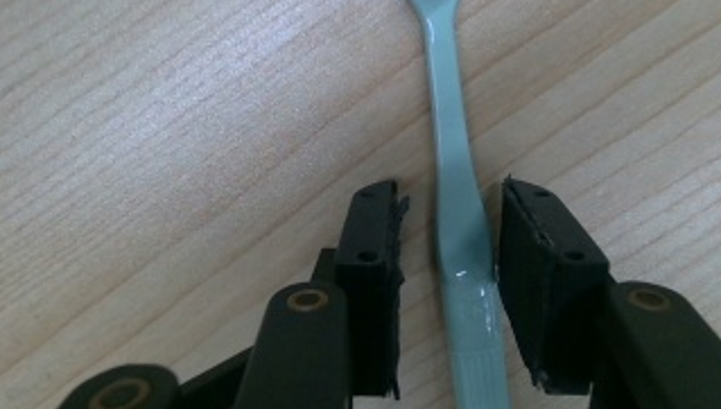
Input: Estimate how far the spot at pixel (10,337) lies from the spot seen at (448,116) in the physical scene.
Output: 4.4 inches
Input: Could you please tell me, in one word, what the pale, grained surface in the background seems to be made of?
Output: Wood
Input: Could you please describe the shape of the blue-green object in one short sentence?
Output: It is long and slender, with a narrow neck that widens towards the bottom of the photo.
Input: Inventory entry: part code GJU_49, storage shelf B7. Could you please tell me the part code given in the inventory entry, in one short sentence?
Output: The part code is GJU_49.
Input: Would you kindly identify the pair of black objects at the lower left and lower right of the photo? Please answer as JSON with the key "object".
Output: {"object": "gripper fingers"}
Input: How far are the spot at pixel (41,315) and the spot at pixel (525,172) from each other?
Output: 4.5 inches
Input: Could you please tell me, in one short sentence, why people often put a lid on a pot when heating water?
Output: A lid keeps heat in, so the water boils sooner.
